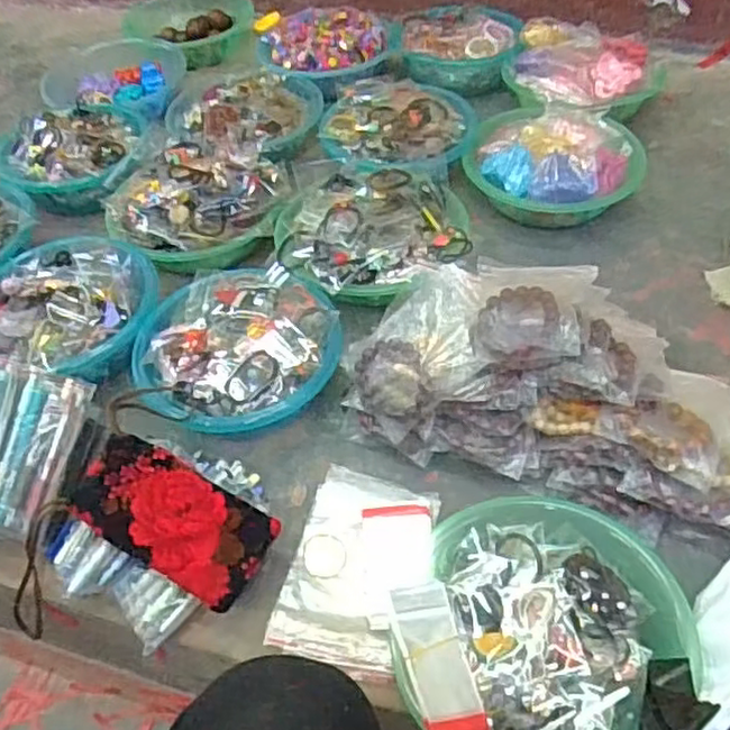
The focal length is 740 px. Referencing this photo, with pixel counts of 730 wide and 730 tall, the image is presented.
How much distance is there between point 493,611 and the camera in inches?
23.86

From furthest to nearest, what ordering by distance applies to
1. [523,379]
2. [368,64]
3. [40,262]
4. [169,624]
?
1. [368,64]
2. [40,262]
3. [523,379]
4. [169,624]

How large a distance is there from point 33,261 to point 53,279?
4.2cm

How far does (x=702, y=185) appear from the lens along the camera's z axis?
106.9cm

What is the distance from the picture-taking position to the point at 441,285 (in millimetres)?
786

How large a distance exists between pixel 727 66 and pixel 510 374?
2.960 feet

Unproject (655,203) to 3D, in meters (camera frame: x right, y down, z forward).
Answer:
(0.407, -0.226, 1.038)

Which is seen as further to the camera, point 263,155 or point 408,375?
point 263,155

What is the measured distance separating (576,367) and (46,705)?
0.69m

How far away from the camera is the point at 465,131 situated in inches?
41.60

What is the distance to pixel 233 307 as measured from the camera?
32.73 inches

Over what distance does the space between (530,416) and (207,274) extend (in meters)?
0.41

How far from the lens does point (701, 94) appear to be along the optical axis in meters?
1.22

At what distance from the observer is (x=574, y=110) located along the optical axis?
1.04 m

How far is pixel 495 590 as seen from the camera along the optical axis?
61.9 centimetres

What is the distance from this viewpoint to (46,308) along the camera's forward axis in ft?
2.71

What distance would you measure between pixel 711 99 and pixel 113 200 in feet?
3.13

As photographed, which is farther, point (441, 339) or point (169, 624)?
point (441, 339)

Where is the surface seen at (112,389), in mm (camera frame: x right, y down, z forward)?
(-291, 28, 854)

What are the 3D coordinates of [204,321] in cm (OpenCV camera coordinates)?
(-17.7, -4.8, 81.8)

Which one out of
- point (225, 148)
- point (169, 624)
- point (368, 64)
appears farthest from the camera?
point (368, 64)

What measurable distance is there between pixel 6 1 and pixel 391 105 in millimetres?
1066
